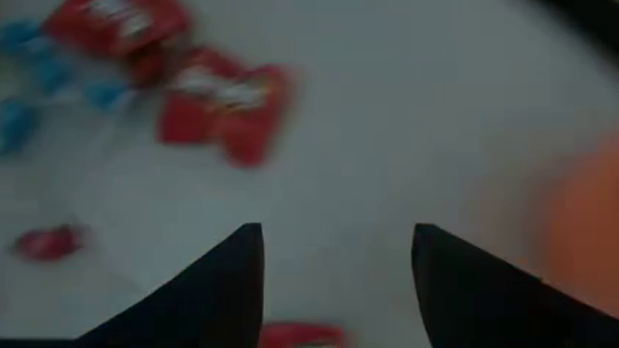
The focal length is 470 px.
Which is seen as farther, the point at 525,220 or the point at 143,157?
the point at 143,157

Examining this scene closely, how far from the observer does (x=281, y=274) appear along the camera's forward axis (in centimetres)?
27.7

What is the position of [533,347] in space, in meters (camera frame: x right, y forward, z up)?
(0.029, 0.063, -0.023)

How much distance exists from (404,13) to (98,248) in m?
0.238

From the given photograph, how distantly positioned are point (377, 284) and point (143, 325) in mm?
223

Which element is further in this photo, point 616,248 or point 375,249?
point 375,249

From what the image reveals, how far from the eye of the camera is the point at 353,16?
0.297 m

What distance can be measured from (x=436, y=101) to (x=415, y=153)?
34mm

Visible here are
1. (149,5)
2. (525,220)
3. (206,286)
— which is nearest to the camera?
(206,286)

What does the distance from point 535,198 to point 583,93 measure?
0.069m

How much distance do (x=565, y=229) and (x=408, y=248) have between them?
3.45 inches

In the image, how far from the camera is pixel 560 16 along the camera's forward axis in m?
0.286

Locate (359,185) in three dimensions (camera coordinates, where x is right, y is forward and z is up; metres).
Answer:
(0.029, 0.281, -0.007)

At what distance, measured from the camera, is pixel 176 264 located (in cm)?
28.3

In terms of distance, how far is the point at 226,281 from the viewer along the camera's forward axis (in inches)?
2.95

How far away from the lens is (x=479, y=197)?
0.900ft

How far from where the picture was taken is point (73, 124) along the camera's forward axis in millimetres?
302

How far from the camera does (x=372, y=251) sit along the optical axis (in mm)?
275

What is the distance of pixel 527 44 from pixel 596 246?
122 millimetres

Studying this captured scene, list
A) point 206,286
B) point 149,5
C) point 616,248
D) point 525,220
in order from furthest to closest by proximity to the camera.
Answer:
point 149,5, point 525,220, point 616,248, point 206,286

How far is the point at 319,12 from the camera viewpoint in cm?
29.9

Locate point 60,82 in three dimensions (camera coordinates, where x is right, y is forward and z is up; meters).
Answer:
(-0.158, 0.295, 0.058)

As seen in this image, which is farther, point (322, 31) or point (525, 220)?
point (322, 31)
